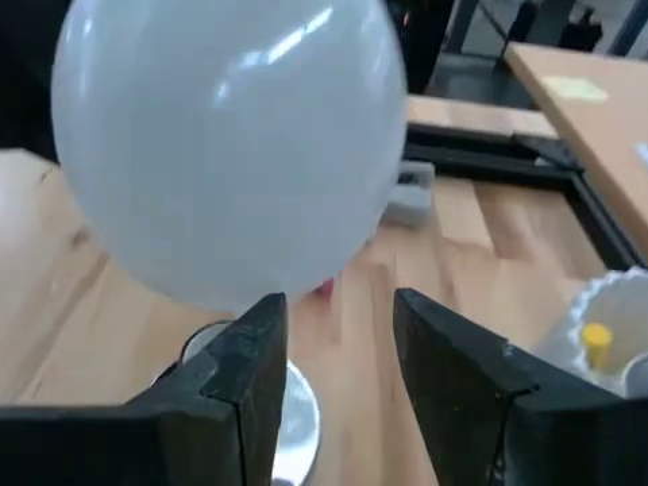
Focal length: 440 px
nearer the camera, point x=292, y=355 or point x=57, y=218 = point x=292, y=355
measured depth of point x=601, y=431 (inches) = 1.7
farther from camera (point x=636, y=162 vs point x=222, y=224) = point x=636, y=162
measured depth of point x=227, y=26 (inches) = 4.7
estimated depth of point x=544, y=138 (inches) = 19.1
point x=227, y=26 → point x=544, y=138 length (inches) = 17.9
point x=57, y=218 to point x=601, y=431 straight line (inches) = 14.5
